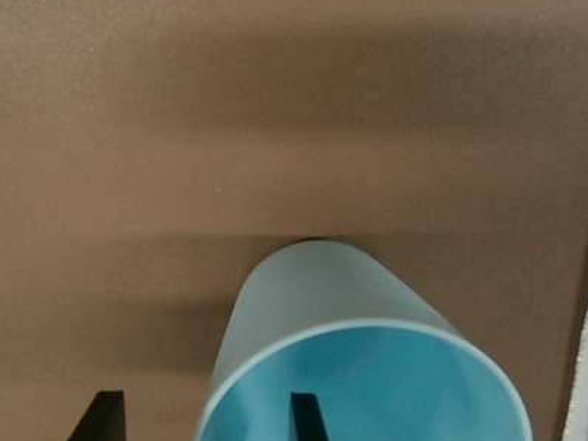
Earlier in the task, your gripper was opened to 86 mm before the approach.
1. I'd like the distance from the camera to the spot at pixel (27, 146).
178mm
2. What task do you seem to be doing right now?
You seem to be reaching with your gripper to grasp the cup.
3. Checking: how far is the spot at pixel (315, 279) from my camera right now?
152mm
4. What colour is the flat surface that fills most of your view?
The surface is brown.
5. Need depth of the cup near (355, 355) from the camera.
210mm
6. Report the depth value at the spot at pixel (63, 426).
207mm
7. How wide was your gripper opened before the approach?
86 mm
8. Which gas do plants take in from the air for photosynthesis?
Carbon dioxide
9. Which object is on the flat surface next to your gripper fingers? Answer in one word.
Cup
